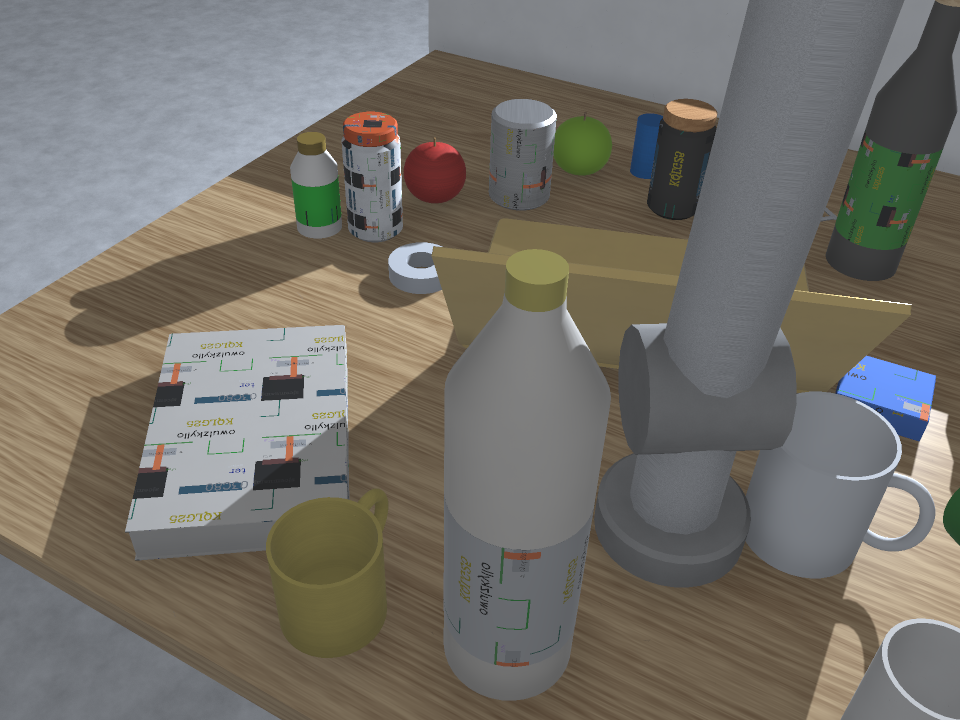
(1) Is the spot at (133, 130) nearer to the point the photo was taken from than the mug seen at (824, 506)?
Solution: nope
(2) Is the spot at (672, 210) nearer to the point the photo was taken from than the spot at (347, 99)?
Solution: yep
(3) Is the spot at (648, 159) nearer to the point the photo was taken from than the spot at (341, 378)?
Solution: nope
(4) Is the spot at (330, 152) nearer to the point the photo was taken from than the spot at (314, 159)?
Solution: nope
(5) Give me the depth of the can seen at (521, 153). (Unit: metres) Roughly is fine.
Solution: 1.03m
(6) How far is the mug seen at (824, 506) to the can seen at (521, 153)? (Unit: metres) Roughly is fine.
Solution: 0.55m
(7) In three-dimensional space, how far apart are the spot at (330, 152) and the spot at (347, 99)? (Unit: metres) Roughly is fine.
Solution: 1.73m
